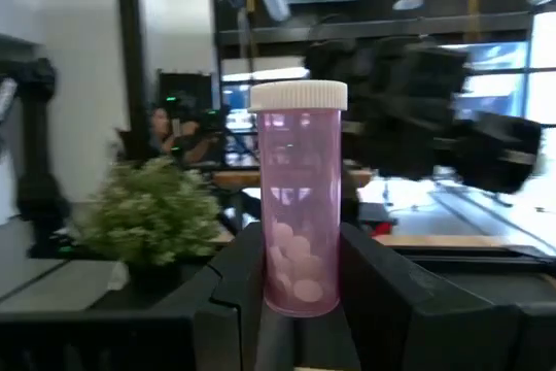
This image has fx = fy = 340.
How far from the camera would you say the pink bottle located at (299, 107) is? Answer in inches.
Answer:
3.2in
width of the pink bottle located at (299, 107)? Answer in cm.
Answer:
2.1cm
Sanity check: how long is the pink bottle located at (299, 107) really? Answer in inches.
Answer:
2.4in
